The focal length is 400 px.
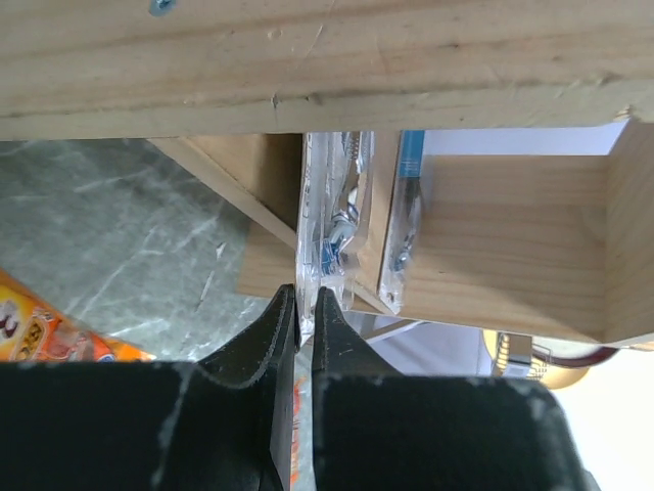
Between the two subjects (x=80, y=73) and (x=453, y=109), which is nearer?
(x=453, y=109)

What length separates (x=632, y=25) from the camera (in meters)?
0.071

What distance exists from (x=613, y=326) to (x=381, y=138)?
0.277 meters

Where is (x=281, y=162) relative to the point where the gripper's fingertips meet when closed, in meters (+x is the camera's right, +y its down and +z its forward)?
(-0.013, -0.055, 0.024)

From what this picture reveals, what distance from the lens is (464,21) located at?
8.1cm

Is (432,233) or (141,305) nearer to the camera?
(141,305)

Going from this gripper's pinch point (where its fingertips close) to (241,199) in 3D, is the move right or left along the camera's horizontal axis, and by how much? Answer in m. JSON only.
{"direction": "left", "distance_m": 0.026}

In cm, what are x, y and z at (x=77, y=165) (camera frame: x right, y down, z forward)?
(-19.4, -6.5, 30.9)

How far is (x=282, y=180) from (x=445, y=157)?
0.361m

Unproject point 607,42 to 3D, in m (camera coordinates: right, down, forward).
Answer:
(0.051, -0.037, 0.071)

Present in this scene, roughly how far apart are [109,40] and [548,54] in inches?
4.50

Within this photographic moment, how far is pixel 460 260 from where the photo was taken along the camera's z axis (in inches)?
17.38

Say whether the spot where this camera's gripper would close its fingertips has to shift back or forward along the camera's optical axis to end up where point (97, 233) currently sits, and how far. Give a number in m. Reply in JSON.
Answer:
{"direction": "forward", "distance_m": 0.182}

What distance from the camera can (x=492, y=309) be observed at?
41.6 cm

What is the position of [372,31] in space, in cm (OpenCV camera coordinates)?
(1.0, -4.7, 8.6)

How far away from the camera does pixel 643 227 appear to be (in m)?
0.331

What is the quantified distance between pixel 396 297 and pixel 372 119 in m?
0.349

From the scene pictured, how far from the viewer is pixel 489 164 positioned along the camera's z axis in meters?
0.466

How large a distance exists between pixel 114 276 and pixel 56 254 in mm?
58

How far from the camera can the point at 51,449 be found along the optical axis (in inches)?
1.17

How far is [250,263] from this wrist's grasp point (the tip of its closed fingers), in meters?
0.393

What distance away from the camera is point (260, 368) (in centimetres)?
7.5

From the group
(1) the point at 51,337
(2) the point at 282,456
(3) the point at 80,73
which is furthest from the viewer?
(1) the point at 51,337

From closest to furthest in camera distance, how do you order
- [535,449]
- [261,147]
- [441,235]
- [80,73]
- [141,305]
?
[535,449]
[80,73]
[261,147]
[141,305]
[441,235]

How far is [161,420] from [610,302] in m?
0.448

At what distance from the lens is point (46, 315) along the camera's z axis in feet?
0.873

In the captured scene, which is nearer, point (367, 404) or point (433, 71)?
point (367, 404)
